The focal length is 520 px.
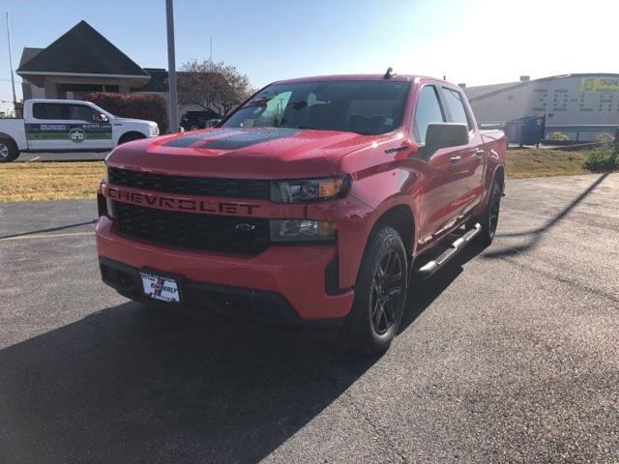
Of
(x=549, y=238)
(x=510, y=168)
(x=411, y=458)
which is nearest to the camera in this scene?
(x=411, y=458)

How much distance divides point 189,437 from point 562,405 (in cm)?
205

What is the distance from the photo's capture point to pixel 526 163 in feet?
56.7

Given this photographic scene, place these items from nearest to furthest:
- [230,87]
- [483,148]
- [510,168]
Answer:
[483,148] < [510,168] < [230,87]

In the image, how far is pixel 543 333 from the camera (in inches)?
154

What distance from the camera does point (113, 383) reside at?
10.2ft

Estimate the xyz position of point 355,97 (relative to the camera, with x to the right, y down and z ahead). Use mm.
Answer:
(380, -1116, 4285)

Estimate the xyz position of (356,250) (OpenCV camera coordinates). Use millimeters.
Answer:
(270, 109, 2986)

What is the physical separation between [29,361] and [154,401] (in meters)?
1.06

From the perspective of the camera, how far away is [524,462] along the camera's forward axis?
2424 mm

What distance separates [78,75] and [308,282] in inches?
1225

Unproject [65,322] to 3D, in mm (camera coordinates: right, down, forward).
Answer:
(-1885, 698, 4000)

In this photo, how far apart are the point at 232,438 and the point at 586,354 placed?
2.52 meters

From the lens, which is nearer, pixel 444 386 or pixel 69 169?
pixel 444 386

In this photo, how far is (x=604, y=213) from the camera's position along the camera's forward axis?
8.99 metres

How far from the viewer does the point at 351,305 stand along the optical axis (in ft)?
9.97

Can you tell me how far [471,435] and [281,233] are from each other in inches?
56.2

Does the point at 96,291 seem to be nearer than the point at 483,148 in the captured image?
Yes

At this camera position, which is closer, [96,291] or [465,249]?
[96,291]

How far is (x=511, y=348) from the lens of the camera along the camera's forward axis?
12.0 ft

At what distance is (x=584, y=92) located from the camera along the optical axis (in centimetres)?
4625

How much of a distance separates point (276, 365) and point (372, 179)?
1352 millimetres

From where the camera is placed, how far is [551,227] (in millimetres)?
7734
